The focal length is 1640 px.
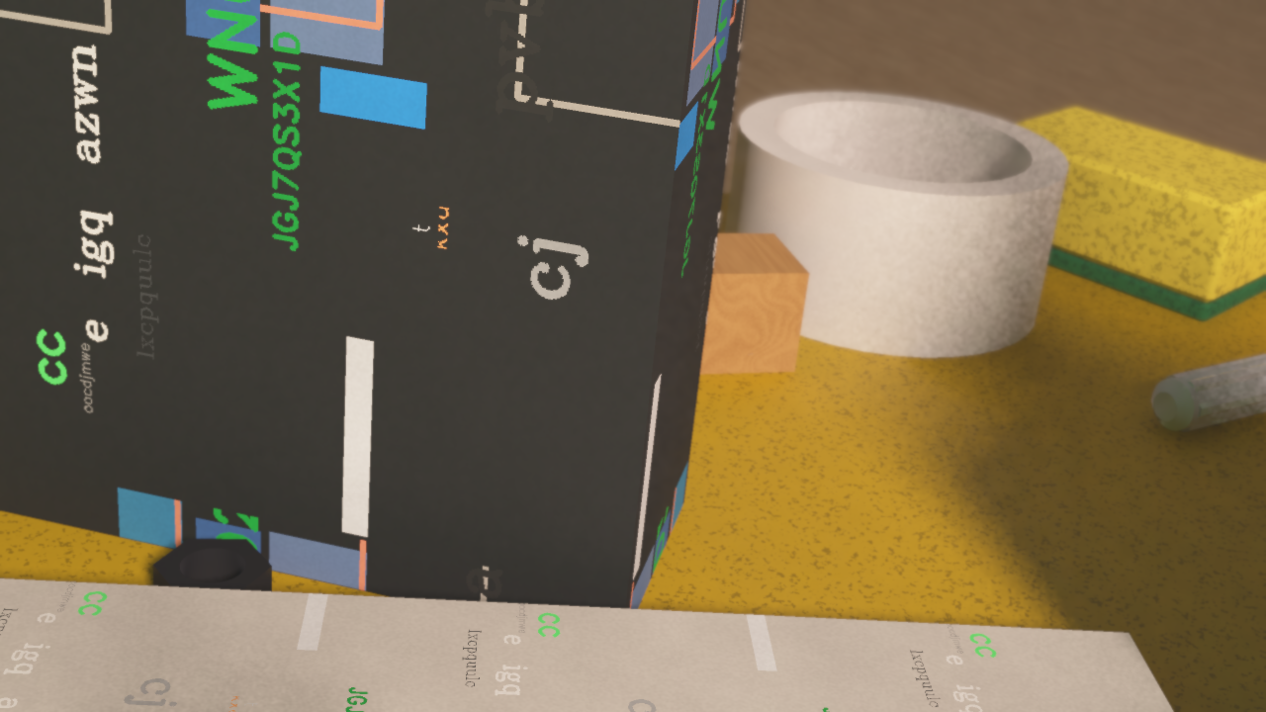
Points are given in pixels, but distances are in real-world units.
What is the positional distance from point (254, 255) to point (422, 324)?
0.112 ft

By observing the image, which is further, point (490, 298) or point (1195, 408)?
point (1195, 408)

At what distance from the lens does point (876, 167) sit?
1.725 ft

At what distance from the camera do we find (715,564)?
350 mm

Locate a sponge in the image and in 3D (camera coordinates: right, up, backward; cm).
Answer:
(1157, 214), at (16.1, 4.4, -50.4)

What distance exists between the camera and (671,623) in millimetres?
301

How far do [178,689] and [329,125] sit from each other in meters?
0.10

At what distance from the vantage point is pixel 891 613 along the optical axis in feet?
1.11

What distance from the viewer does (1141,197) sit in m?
0.51

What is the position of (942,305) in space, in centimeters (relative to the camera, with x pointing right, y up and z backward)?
(8.5, 1.4, -45.3)

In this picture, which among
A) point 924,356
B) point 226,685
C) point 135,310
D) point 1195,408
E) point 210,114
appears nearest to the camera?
point 226,685

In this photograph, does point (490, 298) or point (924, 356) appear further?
point (924, 356)

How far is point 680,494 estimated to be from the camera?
1.192ft

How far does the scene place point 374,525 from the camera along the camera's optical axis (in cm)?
32.0

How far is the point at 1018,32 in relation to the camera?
4.82 metres

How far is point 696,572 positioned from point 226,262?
11.7cm

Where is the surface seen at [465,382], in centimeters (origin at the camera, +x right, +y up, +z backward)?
(-3.1, -0.5, -30.3)

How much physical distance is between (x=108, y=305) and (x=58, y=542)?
0.177ft
